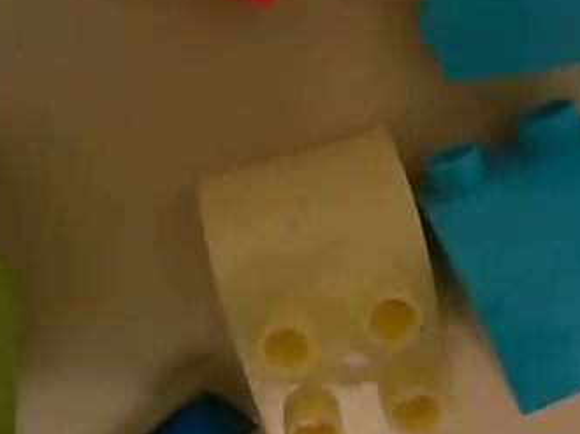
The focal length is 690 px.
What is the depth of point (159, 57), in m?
0.110
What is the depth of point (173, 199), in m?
0.118
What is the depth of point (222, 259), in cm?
10.4
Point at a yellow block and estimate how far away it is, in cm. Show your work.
Location: (327, 278)
Opposite edges: (229, 331), (434, 271)
Apparent size = √((434 − 229)² + (331 − 271)²) = 214 px
Physical size ≈ 3.2 cm
Distance from the camera = focal length × physical size / apparent size = 690 × 3.2 / 214 = 10.3 cm
